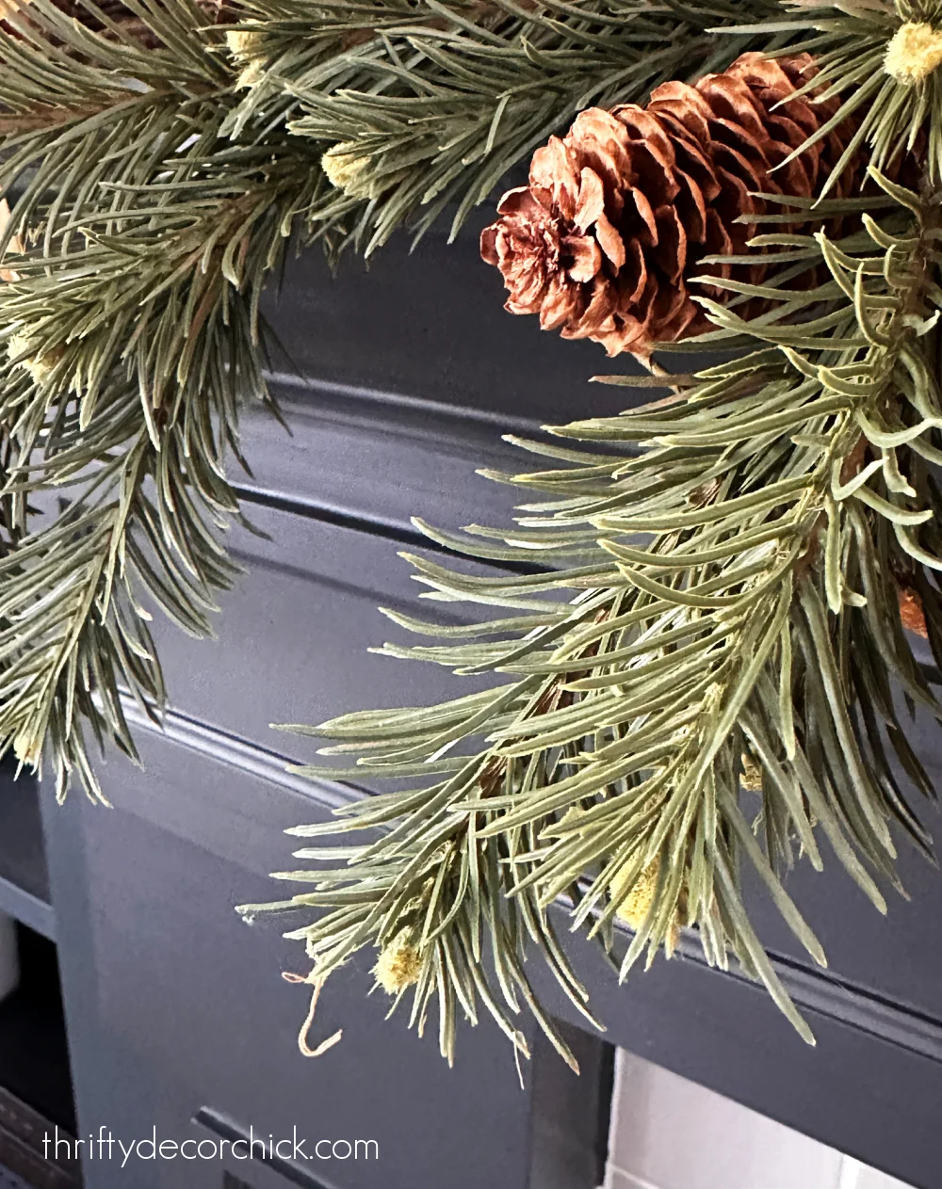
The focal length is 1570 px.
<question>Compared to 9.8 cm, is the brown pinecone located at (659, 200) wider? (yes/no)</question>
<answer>no</answer>
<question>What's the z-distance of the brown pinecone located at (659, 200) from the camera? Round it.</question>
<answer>I'd say 28 cm.</answer>
